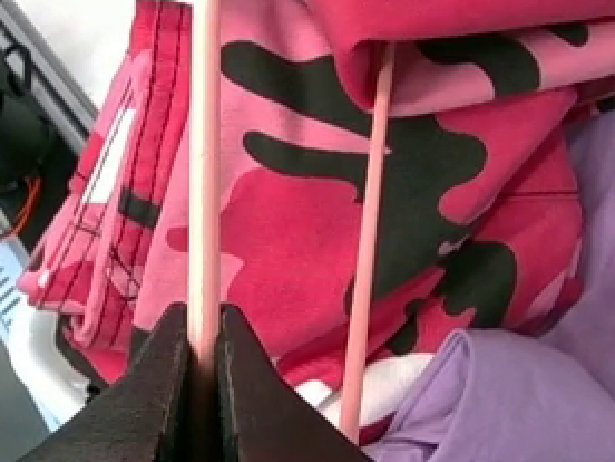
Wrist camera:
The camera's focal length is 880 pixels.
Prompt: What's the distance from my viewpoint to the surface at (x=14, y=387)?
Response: 22.2 inches

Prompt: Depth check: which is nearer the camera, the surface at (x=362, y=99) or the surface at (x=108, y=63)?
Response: the surface at (x=362, y=99)

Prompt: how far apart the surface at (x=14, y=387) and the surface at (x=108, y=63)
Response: 10.4 inches

